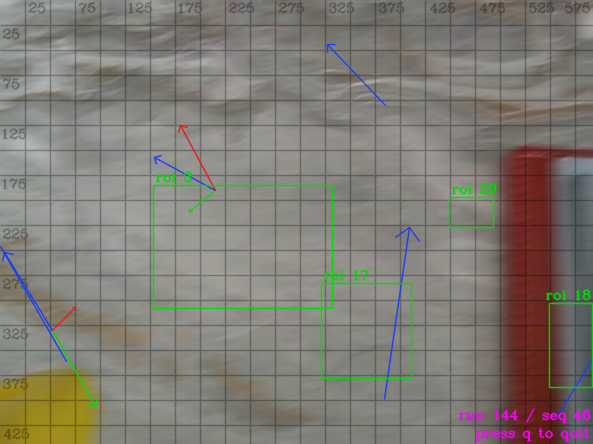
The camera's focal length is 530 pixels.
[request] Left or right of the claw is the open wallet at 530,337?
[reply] Right
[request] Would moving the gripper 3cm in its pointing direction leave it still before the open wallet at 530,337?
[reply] Yes
